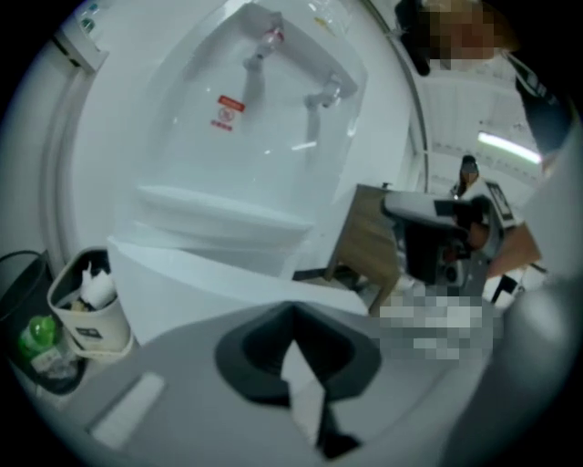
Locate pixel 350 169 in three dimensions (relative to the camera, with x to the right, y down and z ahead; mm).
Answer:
(365, -406, 792)

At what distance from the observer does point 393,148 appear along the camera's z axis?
3.494 feet

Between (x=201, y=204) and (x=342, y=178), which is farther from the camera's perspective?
(x=342, y=178)

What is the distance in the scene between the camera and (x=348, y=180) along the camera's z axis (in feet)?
2.676

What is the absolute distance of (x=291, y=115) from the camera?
0.173 metres

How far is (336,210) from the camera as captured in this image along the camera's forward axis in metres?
0.849

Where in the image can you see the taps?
(267, 44)

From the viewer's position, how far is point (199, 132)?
0.119 m

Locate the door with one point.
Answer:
(210, 284)

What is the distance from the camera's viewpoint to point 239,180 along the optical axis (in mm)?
169

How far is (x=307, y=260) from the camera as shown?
86.2 centimetres

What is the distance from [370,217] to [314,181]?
73.3cm

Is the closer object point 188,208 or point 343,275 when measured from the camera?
point 188,208

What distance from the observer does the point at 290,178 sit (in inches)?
8.29

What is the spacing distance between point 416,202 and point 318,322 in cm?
14.8

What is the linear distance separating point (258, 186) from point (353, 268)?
87.2cm

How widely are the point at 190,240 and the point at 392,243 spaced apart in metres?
0.889

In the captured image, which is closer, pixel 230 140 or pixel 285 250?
pixel 230 140

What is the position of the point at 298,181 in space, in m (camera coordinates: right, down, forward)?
(0.009, -0.086, 0.220)
